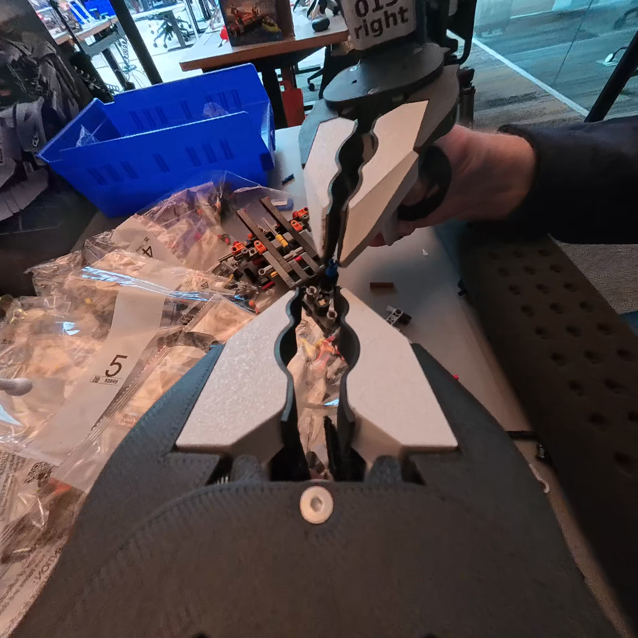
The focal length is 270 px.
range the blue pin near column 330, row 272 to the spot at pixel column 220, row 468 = 9.2 centimeters
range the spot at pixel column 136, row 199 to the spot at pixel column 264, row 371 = 46.4 centimeters
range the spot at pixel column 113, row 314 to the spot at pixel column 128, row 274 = 4.2 centimeters
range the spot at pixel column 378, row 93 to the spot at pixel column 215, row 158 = 29.4 centimeters
